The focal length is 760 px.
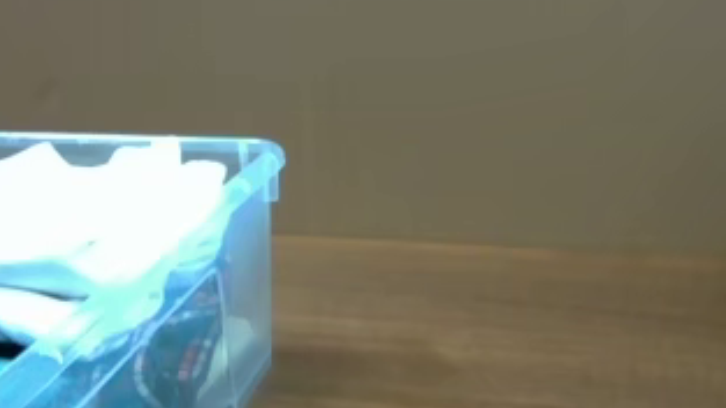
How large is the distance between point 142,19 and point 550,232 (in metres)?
0.37

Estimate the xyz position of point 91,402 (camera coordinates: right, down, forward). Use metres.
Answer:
(-0.103, 0.077, 0.293)

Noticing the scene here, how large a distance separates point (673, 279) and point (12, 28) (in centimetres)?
57.3

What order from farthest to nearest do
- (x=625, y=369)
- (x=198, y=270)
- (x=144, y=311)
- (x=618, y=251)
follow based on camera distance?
(x=618, y=251) → (x=625, y=369) → (x=198, y=270) → (x=144, y=311)

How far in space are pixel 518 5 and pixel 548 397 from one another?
0.29m

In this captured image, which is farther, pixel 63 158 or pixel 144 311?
pixel 63 158

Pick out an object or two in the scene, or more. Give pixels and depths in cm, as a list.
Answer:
- brown wall (627, 40): 54.7 cm

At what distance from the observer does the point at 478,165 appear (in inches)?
24.10

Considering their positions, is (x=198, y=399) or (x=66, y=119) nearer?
(x=198, y=399)

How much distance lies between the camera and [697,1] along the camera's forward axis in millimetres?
525

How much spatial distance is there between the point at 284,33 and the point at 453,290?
0.24m

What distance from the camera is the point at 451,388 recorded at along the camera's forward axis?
43.8cm

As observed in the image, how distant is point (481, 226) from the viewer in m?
0.63

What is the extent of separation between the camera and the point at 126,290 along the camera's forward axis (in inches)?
11.44

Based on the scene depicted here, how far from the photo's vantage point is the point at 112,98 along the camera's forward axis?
668 mm

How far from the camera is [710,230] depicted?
586 millimetres

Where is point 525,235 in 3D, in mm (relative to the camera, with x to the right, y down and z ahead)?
(138, 27, 626)

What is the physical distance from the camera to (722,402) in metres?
0.41
